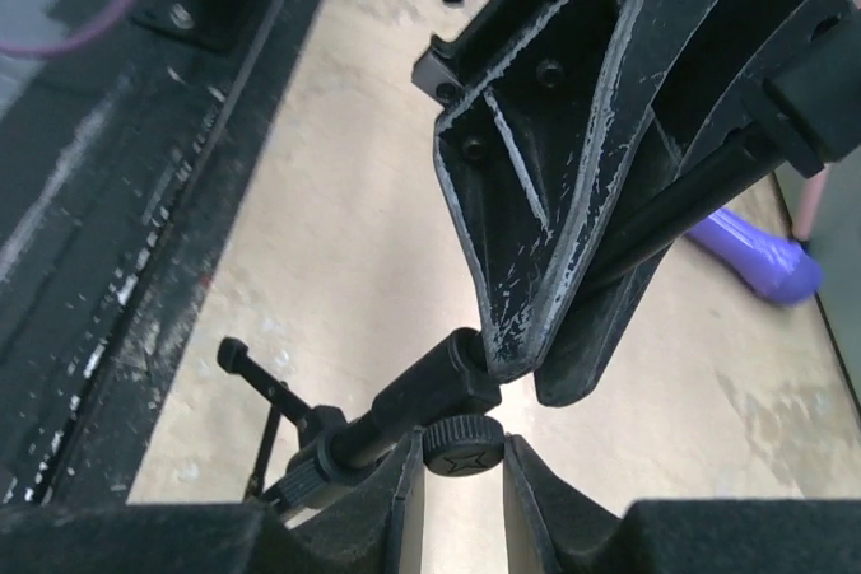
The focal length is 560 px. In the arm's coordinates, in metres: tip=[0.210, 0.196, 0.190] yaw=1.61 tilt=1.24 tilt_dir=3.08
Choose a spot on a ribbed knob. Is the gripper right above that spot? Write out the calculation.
Ribbed knob: pixel (461, 438)
Spot straight below the gripper: (464, 448)
Error right in the image ≈ -0.005 m
Error up in the image ≈ -0.002 m
Image right, in the arm's axes = (cos(yaw), sin(yaw)) = (cos(1.61), sin(1.61)) = (-0.039, 0.999)
Image up, in the arm's axes = (-sin(yaw), cos(yaw)) = (-0.999, -0.039)
Move = error right × image right + error up × image up = -0.005 × (-0.039, 0.999) + (-0.002) × (-0.999, -0.039) = (0.002, -0.005) m
Goal = tip + move = (0.210, 0.196) + (0.002, -0.005) = (0.212, 0.191) m
Distance to move = √(0.002² + (-0.005)²) = 0.005 m
Lined up (within 0.02 m)? 0.005 < 0.02, so yes
